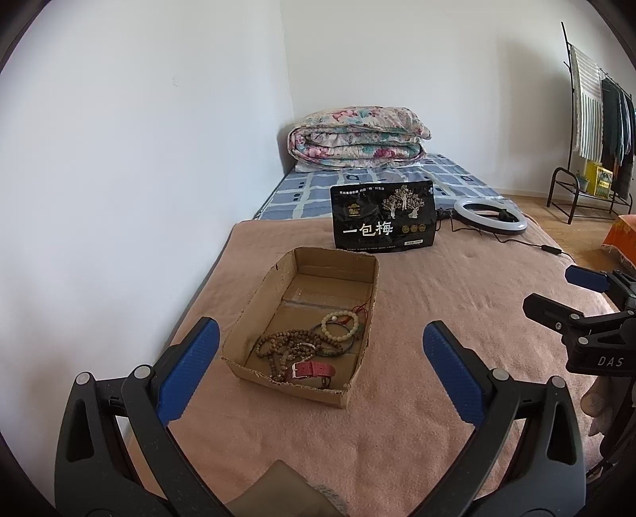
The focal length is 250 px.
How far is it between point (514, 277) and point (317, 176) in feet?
3.168

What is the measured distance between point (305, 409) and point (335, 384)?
5.2 centimetres

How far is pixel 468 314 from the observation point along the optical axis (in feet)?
1.159

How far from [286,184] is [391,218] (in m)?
0.710

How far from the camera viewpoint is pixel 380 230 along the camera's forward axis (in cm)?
52.4

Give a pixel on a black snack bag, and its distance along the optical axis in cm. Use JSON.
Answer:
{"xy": [384, 217], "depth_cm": 52.1}

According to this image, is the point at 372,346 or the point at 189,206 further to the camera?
the point at 189,206

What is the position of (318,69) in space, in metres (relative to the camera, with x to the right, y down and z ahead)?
(-0.008, -1.208, 1.308)

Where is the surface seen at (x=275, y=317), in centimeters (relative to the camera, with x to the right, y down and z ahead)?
(-7.5, 11.3, 40.0)

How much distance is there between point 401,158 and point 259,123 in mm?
736

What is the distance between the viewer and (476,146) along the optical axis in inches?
57.57

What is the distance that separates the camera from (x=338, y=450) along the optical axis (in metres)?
0.212

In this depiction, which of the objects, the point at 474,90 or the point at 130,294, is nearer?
the point at 130,294

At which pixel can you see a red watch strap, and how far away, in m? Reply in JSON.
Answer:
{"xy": [314, 370], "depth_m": 0.252}

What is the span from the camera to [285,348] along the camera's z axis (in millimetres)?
337

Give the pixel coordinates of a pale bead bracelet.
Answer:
(341, 327)

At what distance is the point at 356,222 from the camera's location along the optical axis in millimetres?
519

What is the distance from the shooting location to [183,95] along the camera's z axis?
392mm

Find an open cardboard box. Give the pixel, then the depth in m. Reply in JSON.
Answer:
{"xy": [360, 275], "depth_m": 0.449}

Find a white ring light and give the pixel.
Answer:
[491, 215]

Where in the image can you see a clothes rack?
[596,119]

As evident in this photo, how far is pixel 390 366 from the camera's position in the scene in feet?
0.994

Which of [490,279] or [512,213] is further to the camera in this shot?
[512,213]
